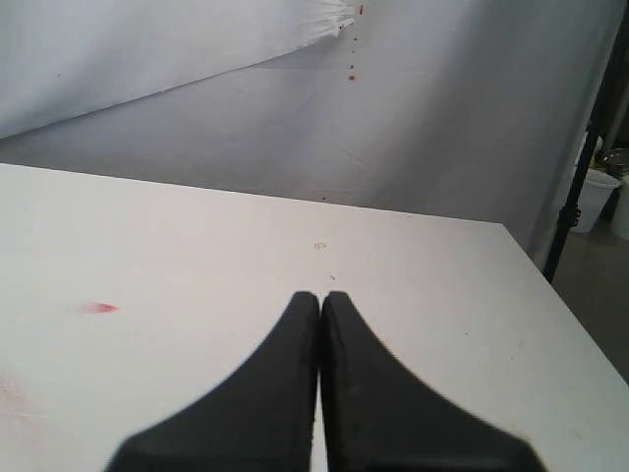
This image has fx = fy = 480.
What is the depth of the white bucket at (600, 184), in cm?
247.7
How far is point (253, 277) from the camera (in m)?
0.524
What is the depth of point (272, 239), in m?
0.604
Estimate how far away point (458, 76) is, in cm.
92.6
